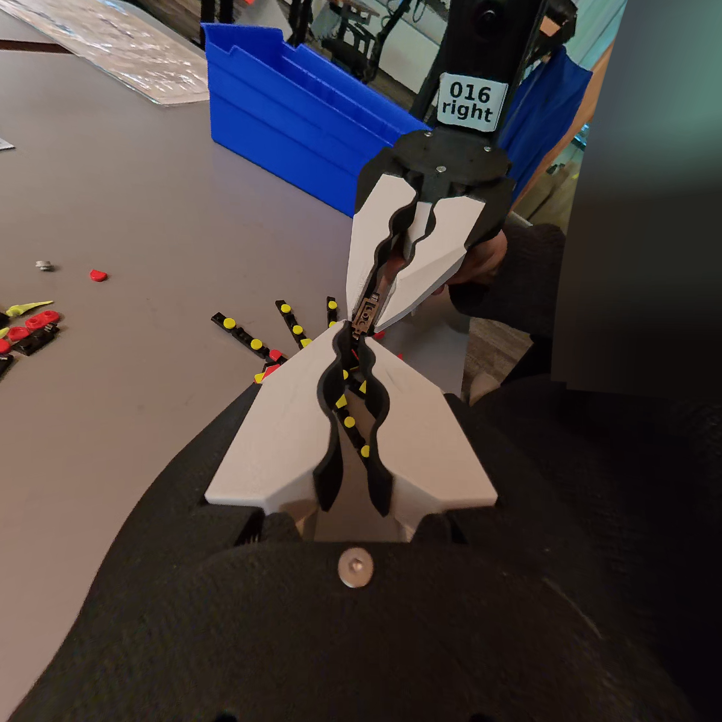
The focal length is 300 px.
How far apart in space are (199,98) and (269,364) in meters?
0.47

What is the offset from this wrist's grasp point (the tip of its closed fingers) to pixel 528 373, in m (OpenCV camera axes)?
(0.217, 0.031, 0.240)

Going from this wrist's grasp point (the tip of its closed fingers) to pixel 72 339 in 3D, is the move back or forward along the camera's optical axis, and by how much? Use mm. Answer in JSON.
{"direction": "forward", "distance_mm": 29}

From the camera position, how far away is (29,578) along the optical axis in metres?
0.12

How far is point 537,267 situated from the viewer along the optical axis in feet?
0.92

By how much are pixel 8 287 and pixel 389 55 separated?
6839 millimetres

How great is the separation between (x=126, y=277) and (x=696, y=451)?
363 mm

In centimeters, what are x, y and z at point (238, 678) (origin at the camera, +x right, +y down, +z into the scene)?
(-1.6, 4.1, 3.9)

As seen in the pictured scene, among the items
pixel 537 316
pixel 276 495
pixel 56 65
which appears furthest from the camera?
pixel 56 65

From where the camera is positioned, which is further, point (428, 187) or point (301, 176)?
point (301, 176)

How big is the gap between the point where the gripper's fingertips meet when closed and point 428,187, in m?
0.11

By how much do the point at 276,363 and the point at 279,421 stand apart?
14.8cm

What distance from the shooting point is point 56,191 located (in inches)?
9.39

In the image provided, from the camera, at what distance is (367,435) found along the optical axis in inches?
9.06

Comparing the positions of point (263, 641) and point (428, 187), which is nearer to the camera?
point (263, 641)

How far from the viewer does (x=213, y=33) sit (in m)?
0.32

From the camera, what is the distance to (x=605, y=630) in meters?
0.05

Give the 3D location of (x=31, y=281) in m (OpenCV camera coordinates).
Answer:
(-0.208, -0.050, 0.191)

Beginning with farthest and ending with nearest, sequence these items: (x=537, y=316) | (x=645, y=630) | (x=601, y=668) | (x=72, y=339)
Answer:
(x=537, y=316)
(x=72, y=339)
(x=645, y=630)
(x=601, y=668)

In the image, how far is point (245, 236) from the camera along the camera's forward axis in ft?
0.99

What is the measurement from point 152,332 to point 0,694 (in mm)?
170

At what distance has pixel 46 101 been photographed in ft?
0.96

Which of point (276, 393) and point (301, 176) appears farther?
point (301, 176)

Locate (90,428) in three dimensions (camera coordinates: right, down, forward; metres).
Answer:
(-0.144, 0.036, 0.161)

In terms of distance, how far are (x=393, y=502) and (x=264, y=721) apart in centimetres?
4.2

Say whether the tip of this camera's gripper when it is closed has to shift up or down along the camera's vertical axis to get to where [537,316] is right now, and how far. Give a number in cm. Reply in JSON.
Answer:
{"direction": "up", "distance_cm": 3.1}

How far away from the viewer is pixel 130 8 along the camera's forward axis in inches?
20.36
